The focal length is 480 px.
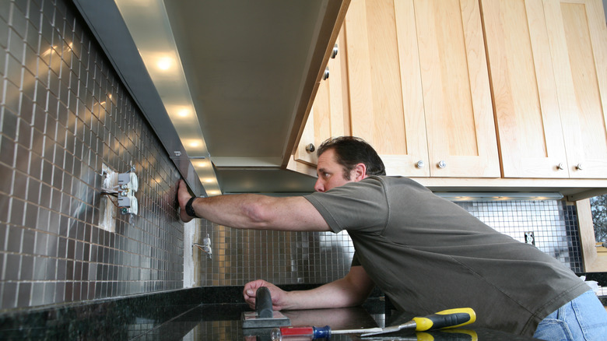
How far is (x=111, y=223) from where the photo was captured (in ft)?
2.76

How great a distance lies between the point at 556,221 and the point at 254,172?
1.72 meters

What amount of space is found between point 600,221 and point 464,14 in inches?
55.0

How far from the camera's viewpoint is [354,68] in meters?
2.02

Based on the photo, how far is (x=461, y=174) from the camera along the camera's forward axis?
2.03m

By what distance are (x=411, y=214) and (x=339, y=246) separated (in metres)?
1.25

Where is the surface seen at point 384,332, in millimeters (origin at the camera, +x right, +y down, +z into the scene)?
(129, 260, 769)

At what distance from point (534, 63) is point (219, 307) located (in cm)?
176

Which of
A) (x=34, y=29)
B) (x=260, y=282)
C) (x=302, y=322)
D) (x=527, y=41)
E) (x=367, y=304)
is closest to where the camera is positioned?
(x=34, y=29)

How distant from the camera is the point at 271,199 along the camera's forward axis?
109cm

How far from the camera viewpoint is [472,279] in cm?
109

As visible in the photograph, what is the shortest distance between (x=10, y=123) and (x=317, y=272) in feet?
6.29

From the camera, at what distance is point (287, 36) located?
0.85 meters

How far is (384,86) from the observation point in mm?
2053

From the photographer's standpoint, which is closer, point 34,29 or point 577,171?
point 34,29

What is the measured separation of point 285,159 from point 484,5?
4.26ft

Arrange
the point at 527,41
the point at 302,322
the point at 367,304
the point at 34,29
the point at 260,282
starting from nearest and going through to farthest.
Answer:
the point at 34,29
the point at 302,322
the point at 260,282
the point at 367,304
the point at 527,41

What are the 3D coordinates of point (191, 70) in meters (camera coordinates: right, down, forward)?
(-0.23, -0.21, 1.00)

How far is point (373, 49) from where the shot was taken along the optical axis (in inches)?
82.0

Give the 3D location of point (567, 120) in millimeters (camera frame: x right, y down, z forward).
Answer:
(1207, -229, 2197)

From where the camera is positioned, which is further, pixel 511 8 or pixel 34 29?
pixel 511 8

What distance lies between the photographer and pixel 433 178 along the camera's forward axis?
6.64 ft

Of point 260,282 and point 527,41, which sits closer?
point 260,282
